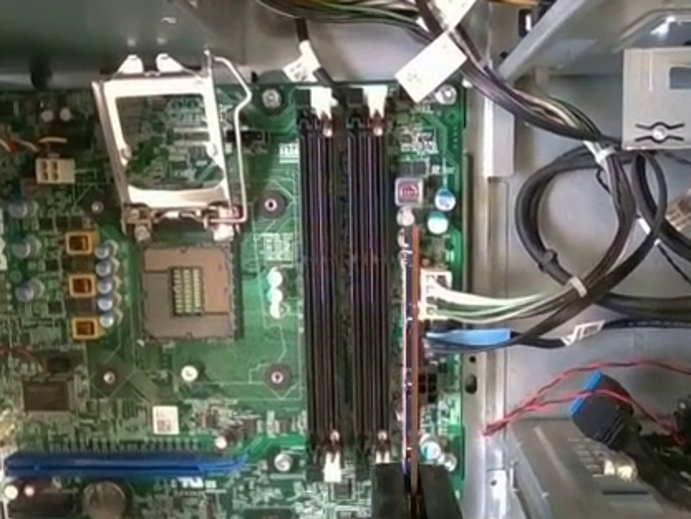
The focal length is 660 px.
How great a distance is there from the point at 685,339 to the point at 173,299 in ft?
0.73

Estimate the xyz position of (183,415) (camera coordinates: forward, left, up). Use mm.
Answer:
(290, 72, -69)

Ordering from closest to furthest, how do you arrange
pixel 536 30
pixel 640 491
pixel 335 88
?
pixel 536 30, pixel 640 491, pixel 335 88

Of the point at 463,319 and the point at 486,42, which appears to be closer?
the point at 463,319

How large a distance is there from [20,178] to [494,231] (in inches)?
8.03

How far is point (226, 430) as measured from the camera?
28.7 centimetres

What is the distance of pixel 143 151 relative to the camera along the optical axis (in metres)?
0.28

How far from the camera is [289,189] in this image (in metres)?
0.28

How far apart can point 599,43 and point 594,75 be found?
57mm

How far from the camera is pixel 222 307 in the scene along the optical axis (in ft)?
0.92

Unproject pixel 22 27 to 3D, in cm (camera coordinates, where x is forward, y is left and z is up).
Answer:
(21.1, 10.2, 7.3)

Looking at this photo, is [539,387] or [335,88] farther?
[539,387]

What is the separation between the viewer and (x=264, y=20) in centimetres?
27.7

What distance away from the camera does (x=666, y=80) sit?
0.22 metres

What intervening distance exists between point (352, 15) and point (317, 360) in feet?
0.47

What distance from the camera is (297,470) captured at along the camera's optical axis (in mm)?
289

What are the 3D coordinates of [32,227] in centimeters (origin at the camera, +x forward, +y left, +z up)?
(28.5, 13.5, 1.3)

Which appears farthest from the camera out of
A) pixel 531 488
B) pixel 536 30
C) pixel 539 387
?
pixel 539 387

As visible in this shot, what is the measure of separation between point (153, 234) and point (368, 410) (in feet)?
0.39

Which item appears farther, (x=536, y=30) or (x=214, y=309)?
(x=214, y=309)

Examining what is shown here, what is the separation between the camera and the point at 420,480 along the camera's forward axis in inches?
6.09

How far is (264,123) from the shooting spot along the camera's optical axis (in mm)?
274

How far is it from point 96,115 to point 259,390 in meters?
0.14
